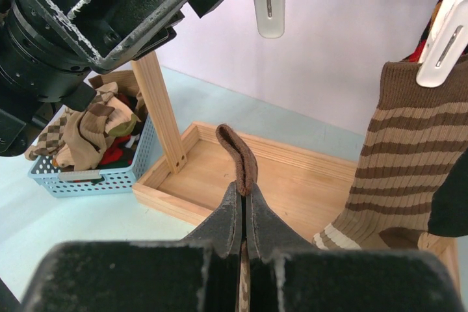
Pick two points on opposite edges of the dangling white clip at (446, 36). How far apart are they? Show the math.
Actual size: about 2.1 cm
Edges: (432, 27), (464, 48)
Size in the image = sqrt((464 - 432)^2 + (48 - 27)^2) = 38 px
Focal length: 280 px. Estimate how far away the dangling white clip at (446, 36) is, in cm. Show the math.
Distance = focal length * actual size / size in the image = 280 * 2.1 / 38 = 15.5 cm
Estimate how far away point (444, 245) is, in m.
0.440
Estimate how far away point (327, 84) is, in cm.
69.8
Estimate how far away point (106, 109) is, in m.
0.593
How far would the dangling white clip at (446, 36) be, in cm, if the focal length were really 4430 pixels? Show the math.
Distance = focal length * actual size / size in the image = 4430 * 2.1 / 38 = 244.8 cm
